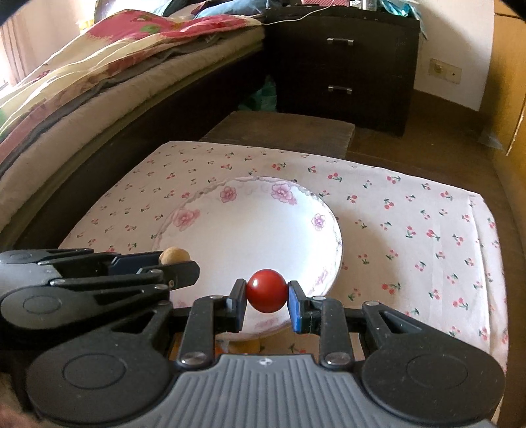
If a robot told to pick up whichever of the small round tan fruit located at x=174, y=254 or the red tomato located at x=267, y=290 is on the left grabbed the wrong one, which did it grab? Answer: the red tomato
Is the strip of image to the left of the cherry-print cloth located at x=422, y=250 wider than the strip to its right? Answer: yes
